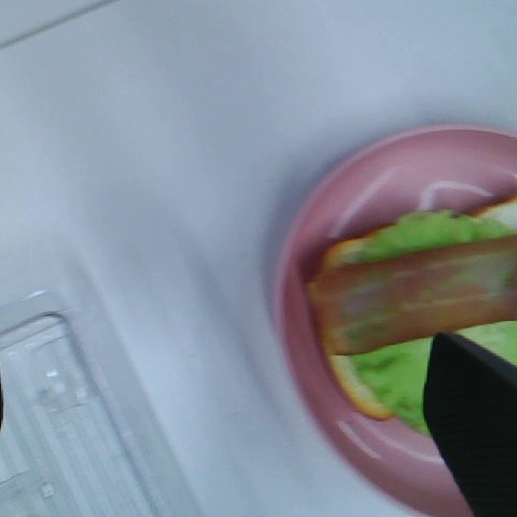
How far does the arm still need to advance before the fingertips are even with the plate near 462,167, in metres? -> 0.190 metres
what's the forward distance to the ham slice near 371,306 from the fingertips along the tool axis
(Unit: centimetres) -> 13.9 centimetres
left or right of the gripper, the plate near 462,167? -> right
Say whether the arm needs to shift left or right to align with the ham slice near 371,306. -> right
